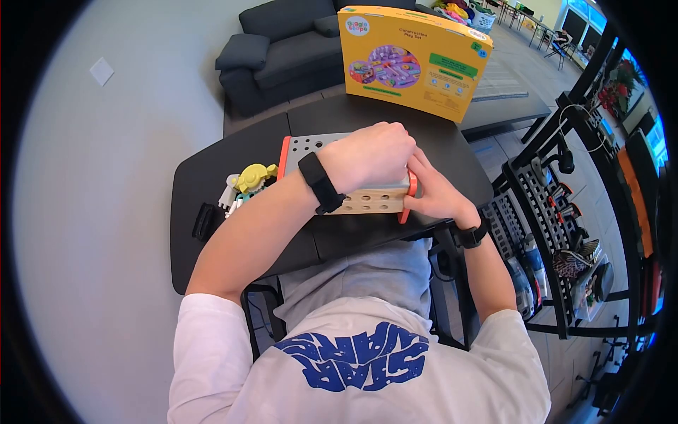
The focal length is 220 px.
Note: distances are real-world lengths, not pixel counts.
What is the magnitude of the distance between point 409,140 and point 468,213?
16.9cm

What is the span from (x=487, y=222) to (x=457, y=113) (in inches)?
15.88

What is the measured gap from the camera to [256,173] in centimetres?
52.6

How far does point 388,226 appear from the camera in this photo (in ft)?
1.656

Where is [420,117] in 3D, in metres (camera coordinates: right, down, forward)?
(0.255, -0.326, 0.635)

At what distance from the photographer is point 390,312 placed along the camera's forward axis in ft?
1.308

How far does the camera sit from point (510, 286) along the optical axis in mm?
301

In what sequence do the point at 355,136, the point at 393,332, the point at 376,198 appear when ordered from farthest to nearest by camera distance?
1. the point at 376,198
2. the point at 393,332
3. the point at 355,136

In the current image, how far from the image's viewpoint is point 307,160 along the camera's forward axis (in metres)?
0.224

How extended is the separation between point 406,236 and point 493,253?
0.232 m

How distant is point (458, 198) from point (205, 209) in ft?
2.071

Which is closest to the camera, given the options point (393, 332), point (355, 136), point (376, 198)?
point (355, 136)

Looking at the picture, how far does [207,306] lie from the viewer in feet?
0.619

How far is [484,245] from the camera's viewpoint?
1.028 ft

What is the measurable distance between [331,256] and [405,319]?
0.228 metres

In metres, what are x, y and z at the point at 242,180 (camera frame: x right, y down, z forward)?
(-0.269, -0.094, 0.529)

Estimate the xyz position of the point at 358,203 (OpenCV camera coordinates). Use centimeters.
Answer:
(2.8, -2.2, 41.1)

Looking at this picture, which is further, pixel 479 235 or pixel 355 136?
pixel 479 235

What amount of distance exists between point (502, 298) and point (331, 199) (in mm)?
359

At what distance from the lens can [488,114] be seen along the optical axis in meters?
0.929

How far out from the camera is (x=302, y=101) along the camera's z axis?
1551 millimetres
